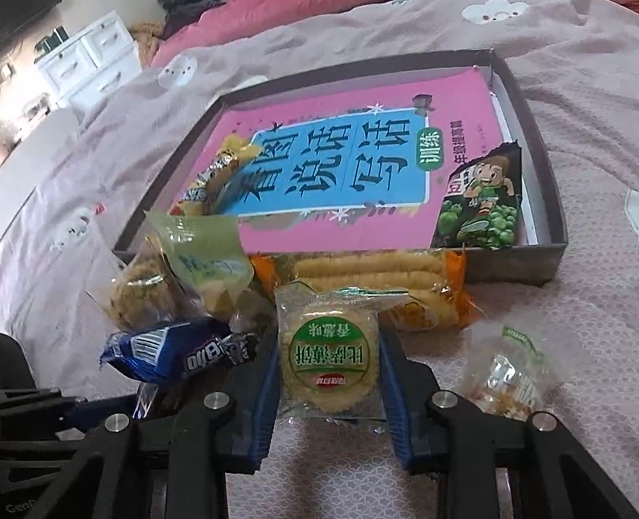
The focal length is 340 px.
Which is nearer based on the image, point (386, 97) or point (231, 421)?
point (231, 421)

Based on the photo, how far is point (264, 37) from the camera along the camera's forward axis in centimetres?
47.7

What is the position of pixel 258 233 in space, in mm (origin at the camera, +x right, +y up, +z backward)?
(-42, 18, -230)

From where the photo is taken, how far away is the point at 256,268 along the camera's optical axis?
16.2 centimetres

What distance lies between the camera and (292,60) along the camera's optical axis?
1.310 feet

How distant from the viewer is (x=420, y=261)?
0.14m

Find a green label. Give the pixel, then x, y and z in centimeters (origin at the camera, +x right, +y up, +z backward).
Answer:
(330, 359), at (0.3, -3.1, -10.3)

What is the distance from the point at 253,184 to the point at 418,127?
141mm

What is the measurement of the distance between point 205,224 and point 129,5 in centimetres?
234.4

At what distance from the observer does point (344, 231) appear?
206 mm

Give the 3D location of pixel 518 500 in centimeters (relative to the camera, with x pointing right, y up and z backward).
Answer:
(4.6, -5.8, -5.4)

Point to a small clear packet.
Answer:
(505, 375)

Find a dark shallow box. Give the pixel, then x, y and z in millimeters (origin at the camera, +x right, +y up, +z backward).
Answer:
[549,222], at (115, 18, -139)

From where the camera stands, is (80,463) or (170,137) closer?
(80,463)

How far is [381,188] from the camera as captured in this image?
21.6cm

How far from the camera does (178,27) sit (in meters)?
1.48

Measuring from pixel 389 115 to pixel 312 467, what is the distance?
26.0cm

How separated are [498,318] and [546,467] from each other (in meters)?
0.10

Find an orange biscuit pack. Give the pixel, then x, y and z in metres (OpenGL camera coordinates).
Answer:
[374,282], at (0.023, -0.010, -0.141)

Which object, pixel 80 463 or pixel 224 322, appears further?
pixel 224 322

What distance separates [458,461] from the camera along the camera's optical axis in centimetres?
5.5

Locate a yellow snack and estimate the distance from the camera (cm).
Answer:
[220, 178], 24.8 cm

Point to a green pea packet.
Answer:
(484, 200)
